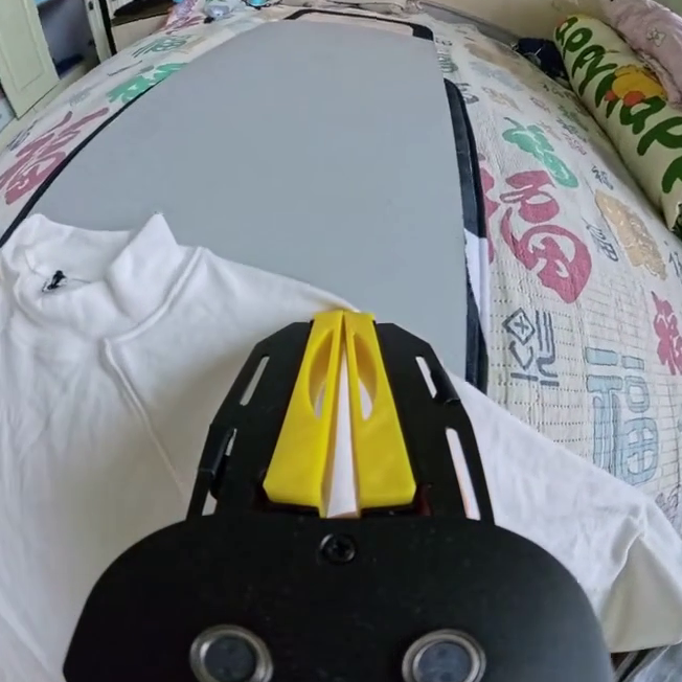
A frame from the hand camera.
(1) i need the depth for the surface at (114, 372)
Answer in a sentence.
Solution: The distance between the lens and the surface at (114, 372) is 19.1 centimetres.
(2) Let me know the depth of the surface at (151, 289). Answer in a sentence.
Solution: In this image, the depth of the surface at (151, 289) is roughly 20.6 centimetres.
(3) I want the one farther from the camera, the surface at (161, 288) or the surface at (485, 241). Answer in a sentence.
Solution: Of the surface at (161, 288) and the surface at (485, 241), the one with the larger depth is the surface at (485, 241).
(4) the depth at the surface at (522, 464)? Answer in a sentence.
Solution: From where the picture was taken, the surface at (522, 464) is about 23.0 centimetres away.
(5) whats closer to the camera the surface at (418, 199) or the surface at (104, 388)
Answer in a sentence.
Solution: Comparing how far the surface at (418, 199) and the surface at (104, 388) are from the camera, the nearer is the surface at (104, 388).
